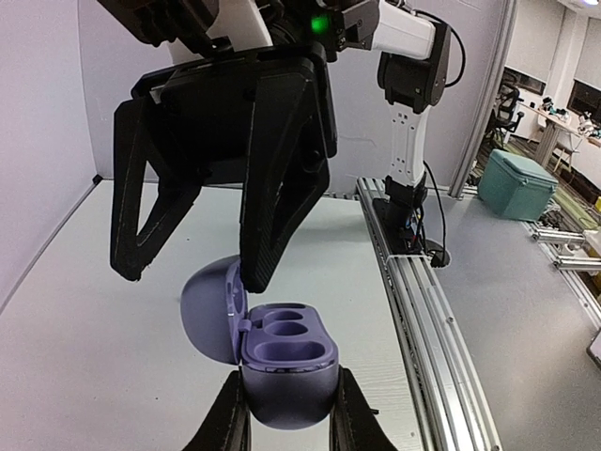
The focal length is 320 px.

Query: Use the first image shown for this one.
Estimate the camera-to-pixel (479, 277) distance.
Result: 60.3 cm
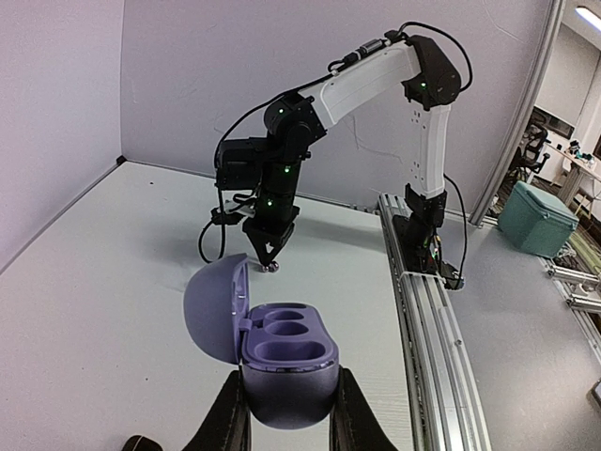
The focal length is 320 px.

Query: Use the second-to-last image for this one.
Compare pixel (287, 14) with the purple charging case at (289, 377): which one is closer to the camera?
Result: The purple charging case at (289, 377)
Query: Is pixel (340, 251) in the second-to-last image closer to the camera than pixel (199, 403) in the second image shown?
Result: No
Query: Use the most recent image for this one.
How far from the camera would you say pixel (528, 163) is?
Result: 347.6 cm
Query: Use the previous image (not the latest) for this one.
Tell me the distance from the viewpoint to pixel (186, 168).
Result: 16.6 cm
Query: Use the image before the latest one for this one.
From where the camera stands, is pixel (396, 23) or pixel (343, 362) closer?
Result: Pixel (396, 23)
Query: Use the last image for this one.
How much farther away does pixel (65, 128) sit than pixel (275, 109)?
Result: 12.4 cm
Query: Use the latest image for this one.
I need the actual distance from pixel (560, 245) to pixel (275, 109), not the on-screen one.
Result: 93.9 cm
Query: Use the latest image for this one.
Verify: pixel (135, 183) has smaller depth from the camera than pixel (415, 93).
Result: No
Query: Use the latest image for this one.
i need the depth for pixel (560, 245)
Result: 74.1 cm
